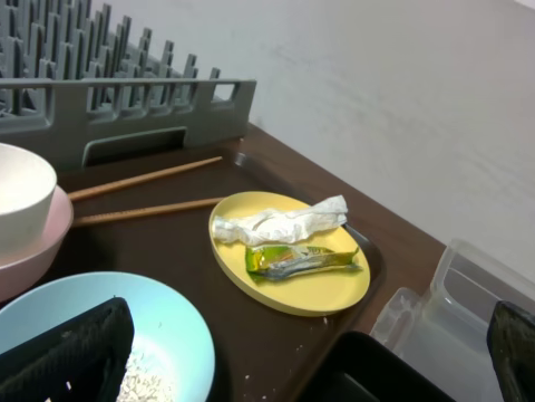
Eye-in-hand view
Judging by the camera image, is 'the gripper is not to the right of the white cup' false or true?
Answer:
false
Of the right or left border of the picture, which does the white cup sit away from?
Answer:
right
